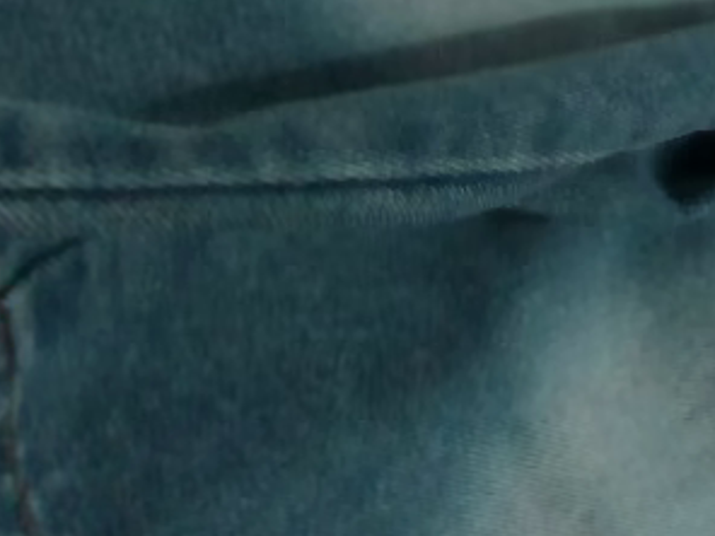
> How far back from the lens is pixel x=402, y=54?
10.7 inches
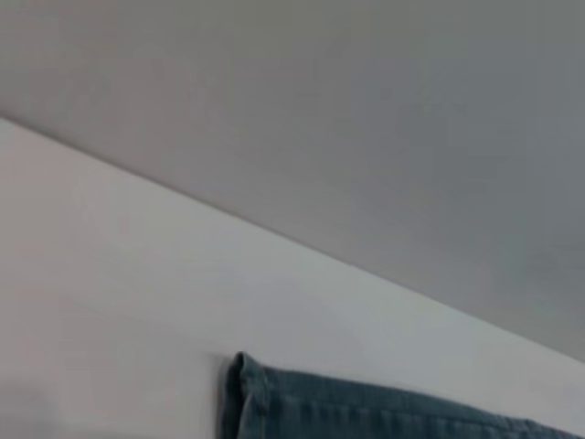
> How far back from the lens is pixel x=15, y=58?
11.5 inches
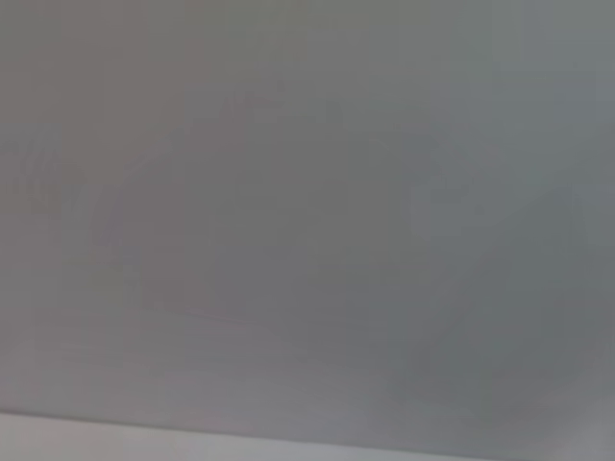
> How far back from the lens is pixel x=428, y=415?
18.1 inches
